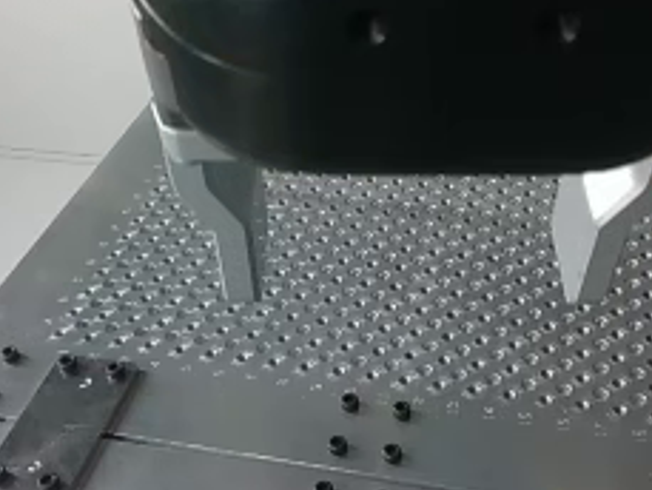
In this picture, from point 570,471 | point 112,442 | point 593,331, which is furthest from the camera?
point 593,331

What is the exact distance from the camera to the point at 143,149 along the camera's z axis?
0.717 m

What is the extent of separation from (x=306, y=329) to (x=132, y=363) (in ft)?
0.351

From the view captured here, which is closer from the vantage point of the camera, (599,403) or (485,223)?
(599,403)

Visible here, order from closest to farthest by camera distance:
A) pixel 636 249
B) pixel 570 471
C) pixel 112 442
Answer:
pixel 570 471 → pixel 112 442 → pixel 636 249

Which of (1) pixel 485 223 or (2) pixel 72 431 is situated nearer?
(2) pixel 72 431

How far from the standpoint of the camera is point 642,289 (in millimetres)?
551

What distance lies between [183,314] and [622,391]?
0.271 m

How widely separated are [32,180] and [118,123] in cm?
23.0

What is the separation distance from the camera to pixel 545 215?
2.026 ft

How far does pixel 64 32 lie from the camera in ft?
5.702

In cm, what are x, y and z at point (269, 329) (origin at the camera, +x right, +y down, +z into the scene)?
(-3.6, 5.3, 54.3)

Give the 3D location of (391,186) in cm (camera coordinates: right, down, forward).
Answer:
(5.0, -4.4, 65.6)

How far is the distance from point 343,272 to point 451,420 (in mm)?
143

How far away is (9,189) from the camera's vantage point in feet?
6.146

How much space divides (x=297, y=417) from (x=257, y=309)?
3.71 inches

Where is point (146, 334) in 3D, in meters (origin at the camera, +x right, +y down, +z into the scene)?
(-0.112, 0.056, 0.546)

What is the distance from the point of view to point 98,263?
1.978 ft

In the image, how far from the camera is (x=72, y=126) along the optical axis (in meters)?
1.887

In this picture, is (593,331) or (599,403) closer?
(599,403)

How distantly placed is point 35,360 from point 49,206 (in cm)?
135.0

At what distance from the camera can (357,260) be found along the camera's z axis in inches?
23.22

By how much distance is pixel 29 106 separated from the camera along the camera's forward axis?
73.99 inches
